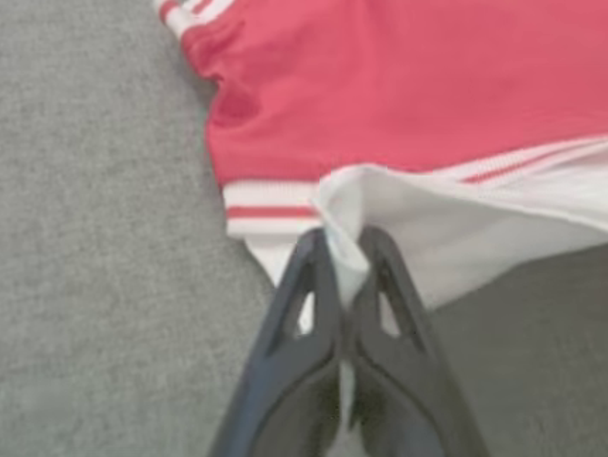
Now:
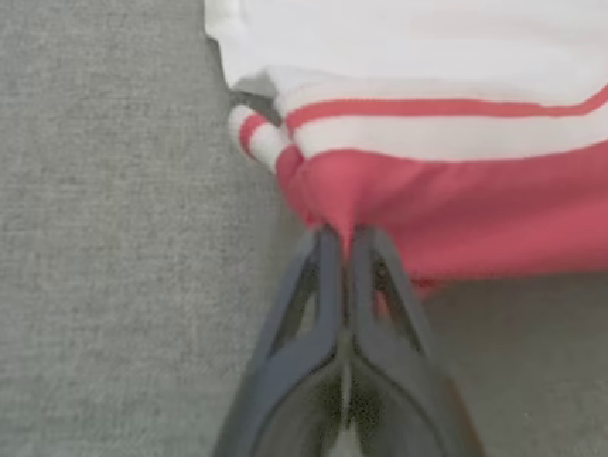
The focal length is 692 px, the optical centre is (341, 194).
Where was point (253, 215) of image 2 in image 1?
[150, 185]
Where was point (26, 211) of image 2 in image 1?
out of view
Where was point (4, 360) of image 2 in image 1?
out of view
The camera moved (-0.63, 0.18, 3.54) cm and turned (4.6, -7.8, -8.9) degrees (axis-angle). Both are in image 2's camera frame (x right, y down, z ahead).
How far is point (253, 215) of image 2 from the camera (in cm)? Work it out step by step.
Same point in image 1: (150, 185)
Lens distortion: small
Corrected for the turn = (150, 185) rotated by (-4.6, 7.8, 8.9) degrees = (247, 218)
Disparity in x = 247 - 253 = -6 px, too small to triangulate
Estimated depth ≈ 15.0 cm
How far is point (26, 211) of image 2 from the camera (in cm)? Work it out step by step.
Same point in image 1: out of view, so can't triangulate
Estimated depth ≈ 14.1 cm
